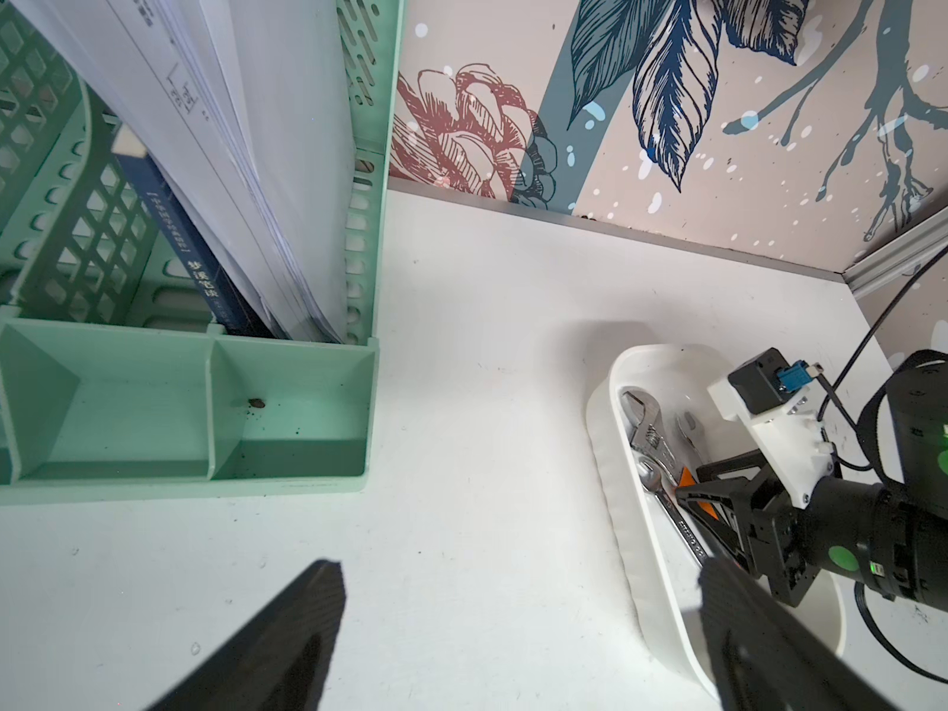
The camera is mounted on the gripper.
From the wrist camera view, how far is the organiser at column 117, row 401 from the fingertips? Answer in mm. A rough figure will do. Answer: 280
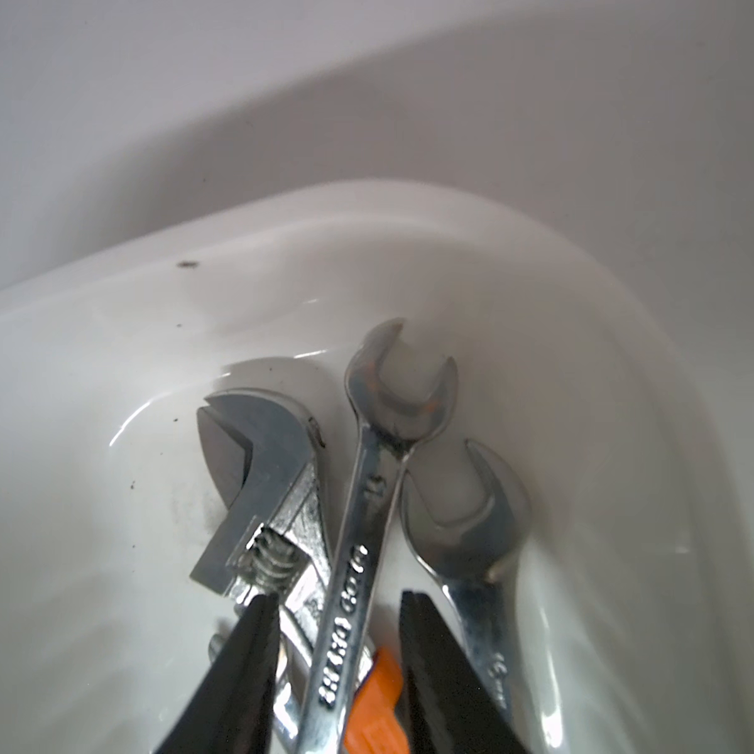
From the wrist camera view, how far is the wrench at column 398, row 425 from the fingertips? Answer in mm. A rough figure will do. Answer: 45
